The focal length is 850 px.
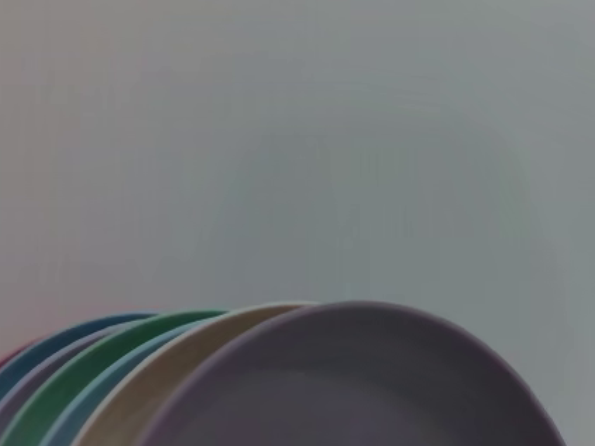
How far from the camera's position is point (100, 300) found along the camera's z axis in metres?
0.439

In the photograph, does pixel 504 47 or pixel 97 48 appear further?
pixel 504 47

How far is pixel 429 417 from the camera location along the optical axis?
1.010ft

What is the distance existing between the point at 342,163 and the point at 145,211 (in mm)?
115

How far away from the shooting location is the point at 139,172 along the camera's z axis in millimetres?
452

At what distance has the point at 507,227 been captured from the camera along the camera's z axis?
1.714 feet

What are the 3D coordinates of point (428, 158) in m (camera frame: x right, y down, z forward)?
(0.078, -0.039, 0.509)

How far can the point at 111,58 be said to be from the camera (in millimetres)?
451

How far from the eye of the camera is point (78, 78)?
0.444m

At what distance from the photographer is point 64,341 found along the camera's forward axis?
0.387 metres

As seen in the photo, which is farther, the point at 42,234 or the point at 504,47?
the point at 504,47

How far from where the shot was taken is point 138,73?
1.495 ft

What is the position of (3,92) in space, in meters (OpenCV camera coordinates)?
(-0.143, -0.064, 0.430)

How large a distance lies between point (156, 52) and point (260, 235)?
0.112 m

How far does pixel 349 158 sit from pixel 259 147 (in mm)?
54

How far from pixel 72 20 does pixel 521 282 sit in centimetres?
29.8

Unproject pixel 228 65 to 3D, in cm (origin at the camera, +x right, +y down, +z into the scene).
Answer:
(-3.8, -8.7, 47.2)

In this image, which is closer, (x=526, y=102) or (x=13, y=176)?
(x=13, y=176)

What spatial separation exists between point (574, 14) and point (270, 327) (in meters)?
0.390

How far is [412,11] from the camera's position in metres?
0.514

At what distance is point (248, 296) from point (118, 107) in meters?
0.120
